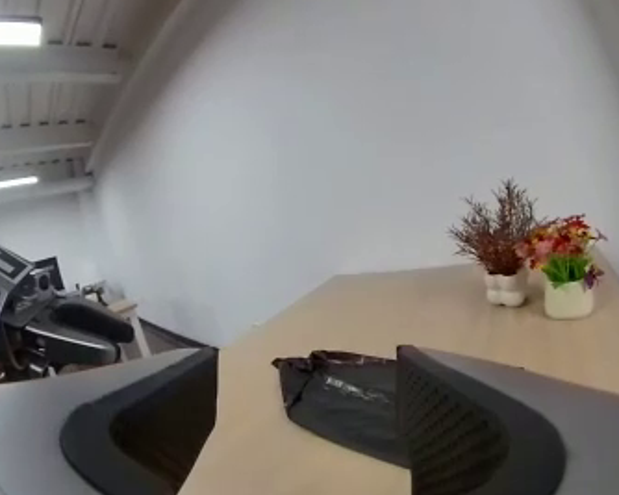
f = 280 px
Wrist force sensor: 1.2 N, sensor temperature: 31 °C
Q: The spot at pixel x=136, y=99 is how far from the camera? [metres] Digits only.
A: 2.13
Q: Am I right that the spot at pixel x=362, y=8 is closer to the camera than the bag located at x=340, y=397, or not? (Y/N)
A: N
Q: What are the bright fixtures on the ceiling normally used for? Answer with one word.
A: Lighting
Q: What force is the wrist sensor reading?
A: 1.2 N
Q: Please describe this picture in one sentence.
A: A gripper's two dark fingers are over a light wooden table with a crumpled black bag and two white pots of plants on it, next to a plain pale wall.
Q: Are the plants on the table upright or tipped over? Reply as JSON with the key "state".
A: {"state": "upright"}
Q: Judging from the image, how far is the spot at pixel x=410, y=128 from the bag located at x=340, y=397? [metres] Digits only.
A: 0.92
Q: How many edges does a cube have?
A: A cube has 12 edges.
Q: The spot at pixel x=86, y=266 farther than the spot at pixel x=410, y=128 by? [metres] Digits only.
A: 3.04
